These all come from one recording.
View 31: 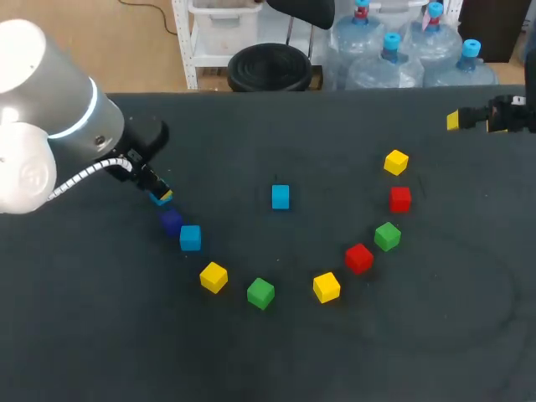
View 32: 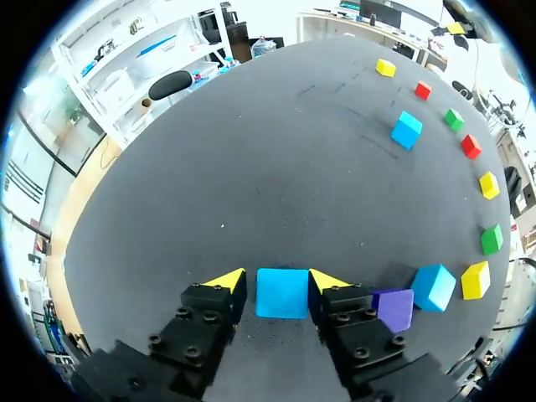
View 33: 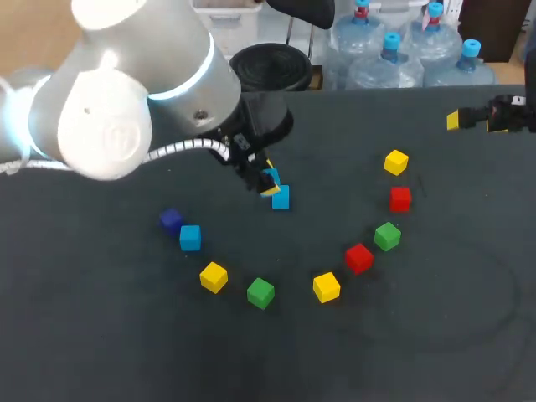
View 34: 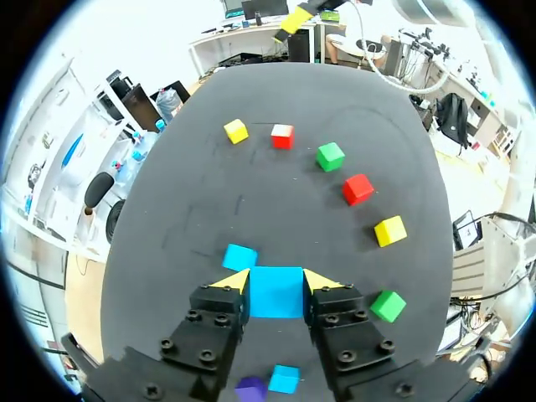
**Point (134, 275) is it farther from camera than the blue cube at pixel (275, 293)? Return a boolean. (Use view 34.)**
True

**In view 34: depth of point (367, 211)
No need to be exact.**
0.23 metres.

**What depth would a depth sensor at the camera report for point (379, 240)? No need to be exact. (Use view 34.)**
0.21 metres.

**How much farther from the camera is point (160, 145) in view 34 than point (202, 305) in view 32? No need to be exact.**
0.29 metres.

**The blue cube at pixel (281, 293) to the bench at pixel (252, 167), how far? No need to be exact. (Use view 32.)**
0.11 metres.

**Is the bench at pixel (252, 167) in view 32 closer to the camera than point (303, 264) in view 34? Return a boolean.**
True

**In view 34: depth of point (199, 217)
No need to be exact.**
0.26 metres.

